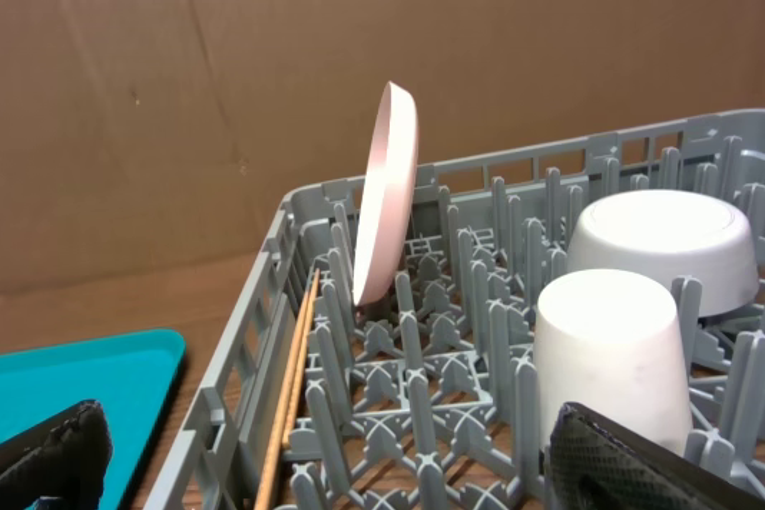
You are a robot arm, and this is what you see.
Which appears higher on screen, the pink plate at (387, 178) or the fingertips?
the pink plate at (387, 178)
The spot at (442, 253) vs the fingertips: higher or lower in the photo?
higher
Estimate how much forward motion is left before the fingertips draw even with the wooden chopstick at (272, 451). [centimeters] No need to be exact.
14 cm
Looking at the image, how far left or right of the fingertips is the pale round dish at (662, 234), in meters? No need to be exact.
0.21 m right
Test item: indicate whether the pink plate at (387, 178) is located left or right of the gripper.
right
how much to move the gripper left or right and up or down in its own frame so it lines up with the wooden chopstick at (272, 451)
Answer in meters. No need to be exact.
0.04 m left; 0.16 m down
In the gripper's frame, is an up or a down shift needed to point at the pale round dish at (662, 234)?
down
